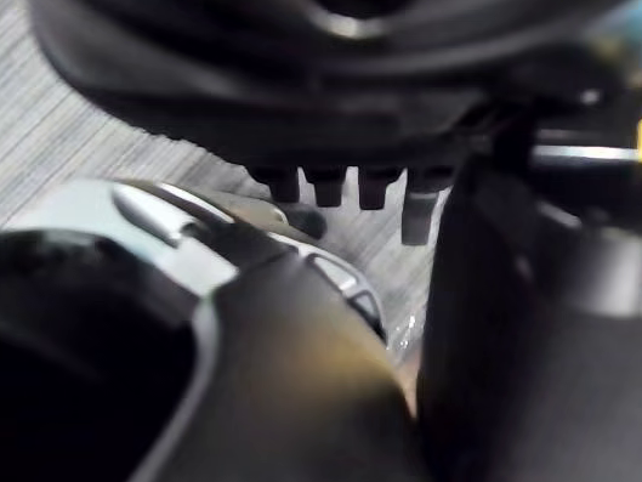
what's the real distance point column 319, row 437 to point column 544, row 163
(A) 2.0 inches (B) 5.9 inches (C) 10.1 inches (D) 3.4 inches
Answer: A
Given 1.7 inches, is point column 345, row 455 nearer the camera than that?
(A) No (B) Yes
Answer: A
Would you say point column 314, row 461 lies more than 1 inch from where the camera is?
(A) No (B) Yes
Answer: B
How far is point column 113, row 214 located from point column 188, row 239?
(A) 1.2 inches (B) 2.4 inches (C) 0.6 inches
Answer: A
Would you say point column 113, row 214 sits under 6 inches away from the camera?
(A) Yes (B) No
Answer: A
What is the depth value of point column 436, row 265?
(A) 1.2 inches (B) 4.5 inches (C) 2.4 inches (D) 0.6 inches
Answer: C
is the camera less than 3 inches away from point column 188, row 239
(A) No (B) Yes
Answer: A
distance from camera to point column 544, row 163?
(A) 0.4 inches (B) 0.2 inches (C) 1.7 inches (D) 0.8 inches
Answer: C
